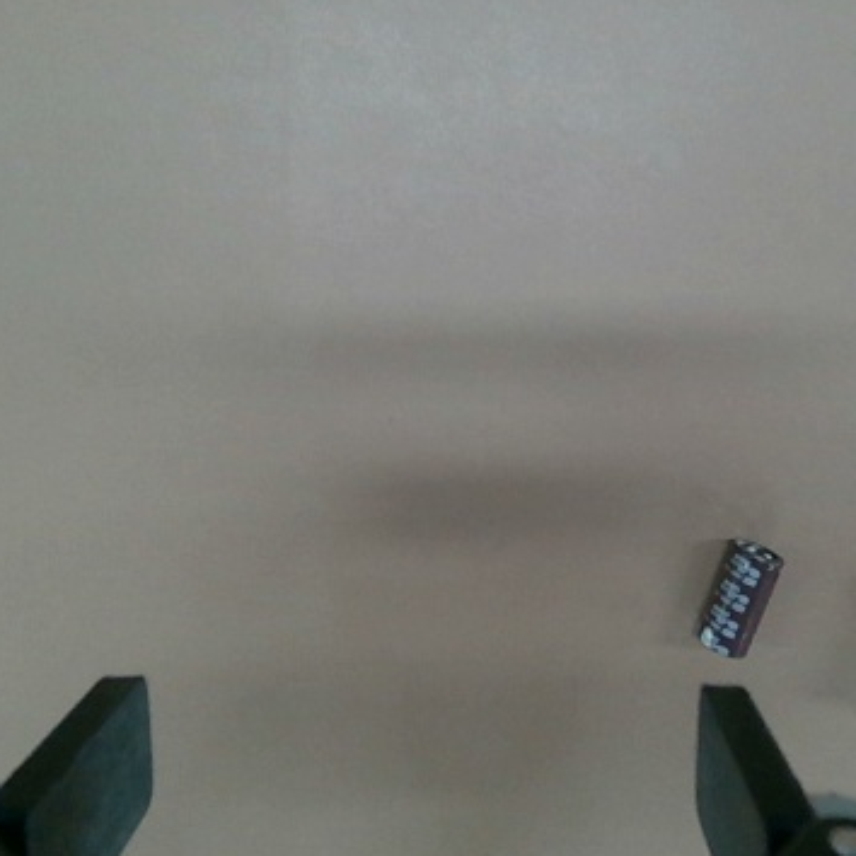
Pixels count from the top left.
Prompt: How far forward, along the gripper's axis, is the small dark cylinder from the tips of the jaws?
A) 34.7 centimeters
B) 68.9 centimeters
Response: A)

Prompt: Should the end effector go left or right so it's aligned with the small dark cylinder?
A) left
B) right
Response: B)

